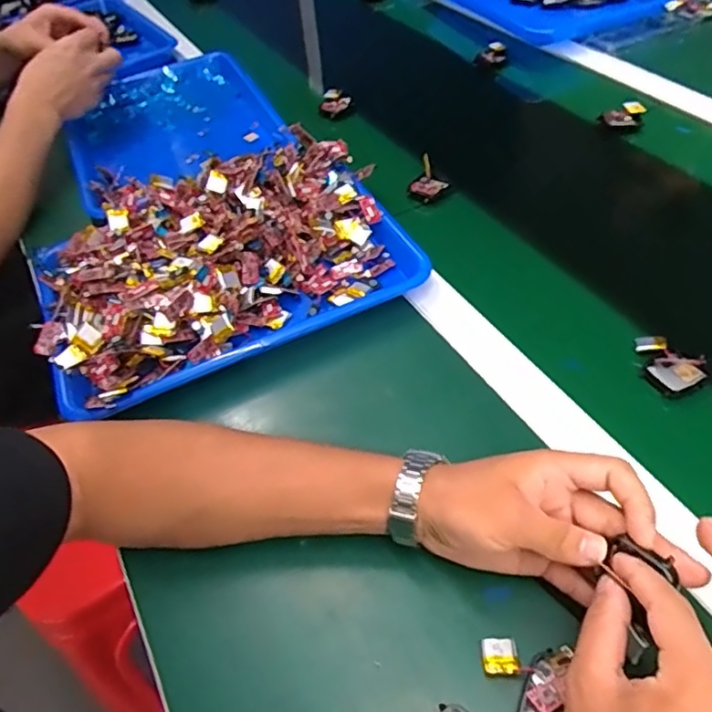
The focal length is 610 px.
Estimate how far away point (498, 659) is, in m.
0.344
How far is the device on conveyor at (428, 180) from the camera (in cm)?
66.3
